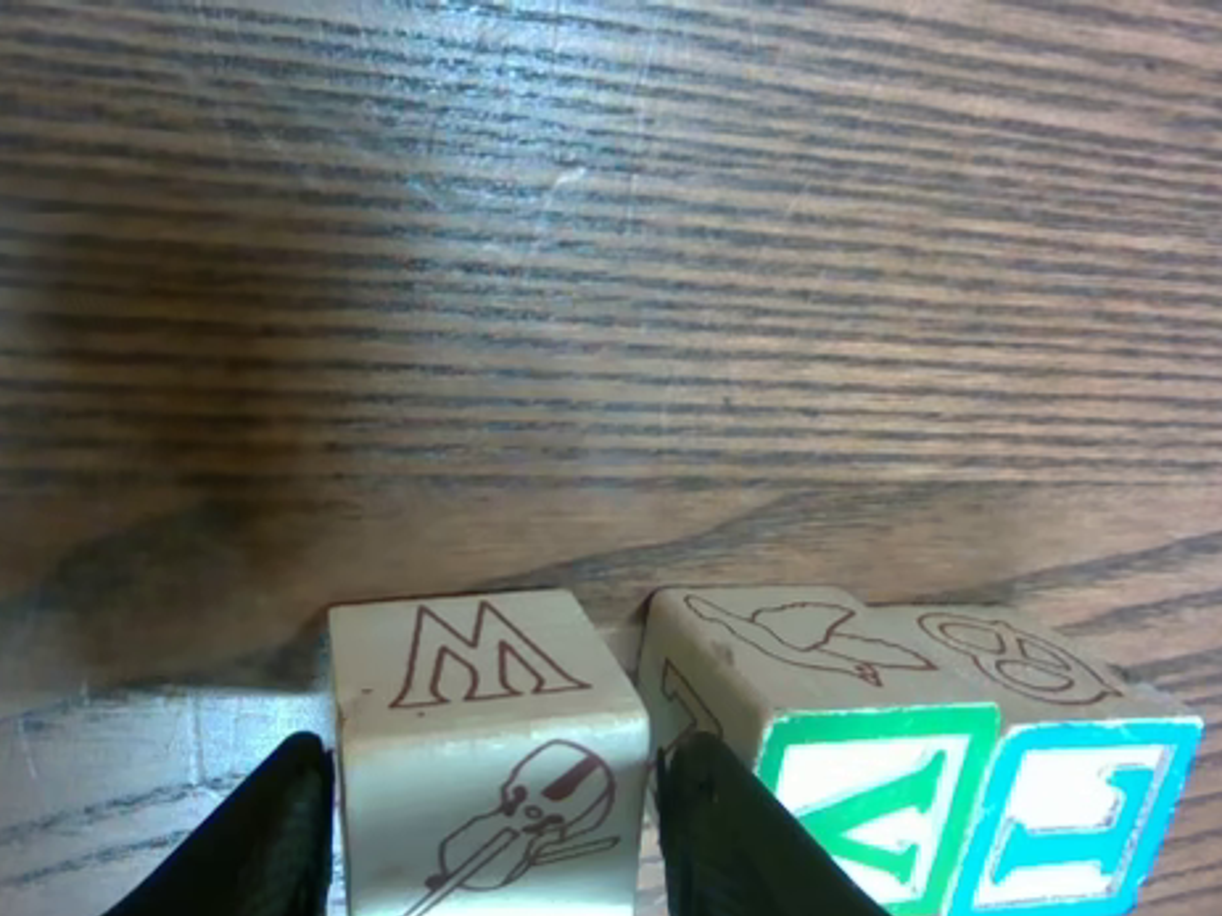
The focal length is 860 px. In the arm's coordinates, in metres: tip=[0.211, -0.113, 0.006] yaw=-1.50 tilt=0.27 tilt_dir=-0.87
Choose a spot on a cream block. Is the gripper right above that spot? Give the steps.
Cream block: at (486, 766)
Spot straight below the gripper: (482, 780)
Offset right in the picture ≈ -0.002 m
Offset up in the picture ≈ 0.010 m
Picture right, in the arm's axes = (cos(yaw), sin(yaw)) = (cos(-1.50), sin(-1.50)) = (0.071, -0.997)
Picture up, in the arm's axes = (-sin(yaw), cos(yaw)) = (0.997, 0.071)
Move = offset right × picture right + offset up × picture up = -0.002 × (0.071, -0.997) + 0.010 × (0.997, 0.071) = (0.010, 0.003) m
Target = tip + move = (0.211, -0.113) + (0.010, 0.003) = (0.221, -0.110) m
Distance to move = √(0.010² + 0.003²) = 0.010 m
Lined up (within 0.02 m)? 0.010 < 0.02, so yes
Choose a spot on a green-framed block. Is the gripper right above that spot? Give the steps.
Green-framed block: at (845, 766)
Spot straight below the gripper: (482, 780)
Offset right in the picture ≈ 0.037 m
Offset up in the picture ≈ 0.004 m
Picture right, in the arm's axes = (cos(yaw), sin(yaw)) = (cos(-1.50), sin(-1.50)) = (0.071, -0.997)
Picture up, in the arm's axes = (-sin(yaw), cos(yaw)) = (0.997, 0.071)
Move = offset right × picture right + offset up × picture up = 0.037 × (0.071, -0.997) + 0.004 × (0.997, 0.071) = (0.007, -0.037) m
Target = tip + move = (0.211, -0.113) + (0.007, -0.037) = (0.218, -0.150) m
Distance to move = √(0.007² + (-0.037)²) = 0.038 m
Lined up (within 0.02 m)? 0.038 ≥ 0.02, so no
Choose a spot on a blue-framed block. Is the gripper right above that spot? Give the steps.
Blue-framed block: at (1086, 790)
Spot straight below the gripper: (482, 780)
Offset right in the picture ≈ 0.070 m
Offset up in the picture ≈ -0.004 m
Picture right, in the arm's axes = (cos(yaw), sin(yaw)) = (cos(-1.50), sin(-1.50)) = (0.071, -0.997)
Picture up, in the arm's axes = (-sin(yaw), cos(yaw)) = (0.997, 0.071)
Move = offset right × picture right + offset up × picture up = 0.070 × (0.071, -0.997) + (-0.004) × (0.997, 0.071) = (0.001, -0.070) m
Target = tip + move = (0.211, -0.113) + (0.001, -0.070) = (0.212, -0.183) m
Distance to move = √(0.001² + (-0.070)²) = 0.070 m
Lined up (within 0.02 m)? 0.070 ≥ 0.02, so no
